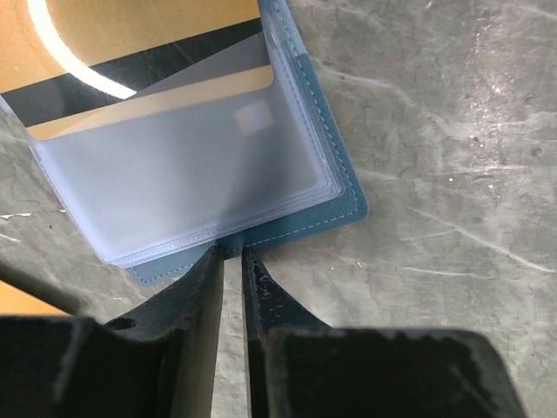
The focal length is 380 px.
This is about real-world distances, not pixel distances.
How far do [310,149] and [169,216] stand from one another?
56 mm

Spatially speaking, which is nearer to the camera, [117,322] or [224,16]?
[117,322]

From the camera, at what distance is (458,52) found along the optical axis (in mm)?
110

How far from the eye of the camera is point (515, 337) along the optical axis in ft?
0.507

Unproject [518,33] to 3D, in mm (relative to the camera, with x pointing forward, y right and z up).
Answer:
(106, 64, 47)

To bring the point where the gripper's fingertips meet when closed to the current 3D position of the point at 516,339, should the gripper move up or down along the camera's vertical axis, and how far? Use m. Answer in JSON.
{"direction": "down", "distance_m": 0.033}

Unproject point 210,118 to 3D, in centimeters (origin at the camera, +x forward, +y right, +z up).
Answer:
(11.8, -2.2, 2.9)

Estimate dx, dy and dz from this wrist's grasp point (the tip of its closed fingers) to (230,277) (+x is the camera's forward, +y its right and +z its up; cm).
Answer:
(1.2, -0.3, -1.1)

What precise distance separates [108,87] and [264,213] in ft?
0.215

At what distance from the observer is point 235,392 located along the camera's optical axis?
197mm

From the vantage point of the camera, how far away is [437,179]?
0.128 m

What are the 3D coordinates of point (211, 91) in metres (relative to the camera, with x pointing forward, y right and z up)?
(0.114, -0.021, 0.036)

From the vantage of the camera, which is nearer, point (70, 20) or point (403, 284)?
point (70, 20)

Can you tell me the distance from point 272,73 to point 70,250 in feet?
0.405

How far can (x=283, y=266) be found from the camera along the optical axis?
0.502 feet

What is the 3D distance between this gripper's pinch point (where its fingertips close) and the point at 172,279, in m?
0.033

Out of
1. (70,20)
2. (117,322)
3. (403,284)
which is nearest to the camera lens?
(117,322)

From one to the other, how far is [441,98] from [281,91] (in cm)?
4.8

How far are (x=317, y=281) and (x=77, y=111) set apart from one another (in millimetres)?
109

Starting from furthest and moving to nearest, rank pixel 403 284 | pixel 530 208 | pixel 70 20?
pixel 403 284, pixel 530 208, pixel 70 20

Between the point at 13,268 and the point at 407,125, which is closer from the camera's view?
the point at 407,125

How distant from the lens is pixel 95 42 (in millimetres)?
105

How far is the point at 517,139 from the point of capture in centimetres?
11.9

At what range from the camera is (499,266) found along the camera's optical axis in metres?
0.141

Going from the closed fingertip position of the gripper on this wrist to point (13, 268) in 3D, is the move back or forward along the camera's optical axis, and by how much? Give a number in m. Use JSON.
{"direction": "forward", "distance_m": 0.029}

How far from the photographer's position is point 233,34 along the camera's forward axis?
0.349 ft

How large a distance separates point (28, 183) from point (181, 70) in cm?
9.2
